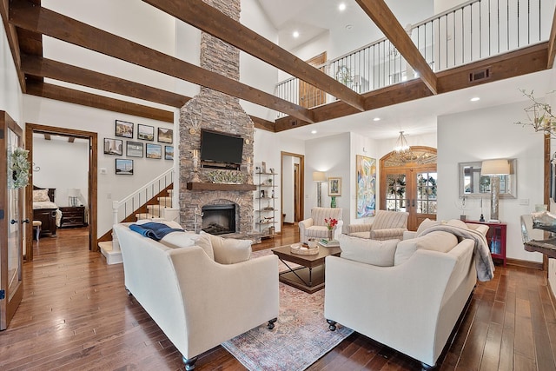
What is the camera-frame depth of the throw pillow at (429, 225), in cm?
341.8
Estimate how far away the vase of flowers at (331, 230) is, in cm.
417.6
